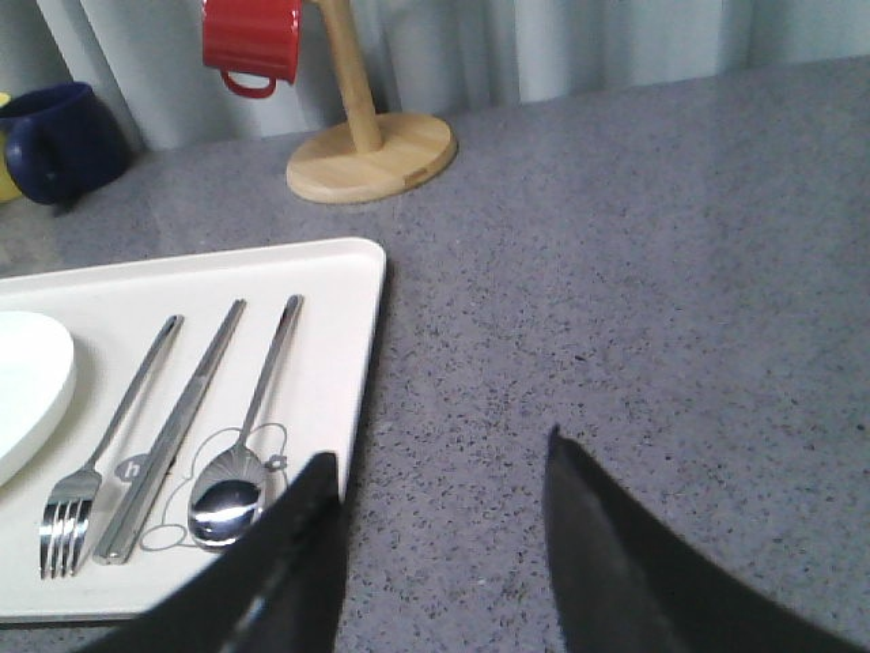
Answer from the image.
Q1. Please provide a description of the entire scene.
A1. A white tray holding a fork, a knife, a spoon and part of a white dish rests on a speckled dark grey surface. Behind it are a wooden stand with a red mug, a dark blue mug and part of a yellow object, with a pale curtain-like backdrop at the rear. Two dark gripper fingers extend into view from the bottom of the picture.

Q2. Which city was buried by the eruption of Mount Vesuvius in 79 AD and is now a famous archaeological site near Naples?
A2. The city was Pompeii.

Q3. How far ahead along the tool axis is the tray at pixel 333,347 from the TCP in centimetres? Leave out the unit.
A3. 26.0

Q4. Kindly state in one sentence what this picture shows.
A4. The picture shows an open gripper above a speckled grey surface, with cutlery on a white tray to the left and mugs near a wooden stand behind it.

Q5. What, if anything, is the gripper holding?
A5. Nothing; it appears empty.

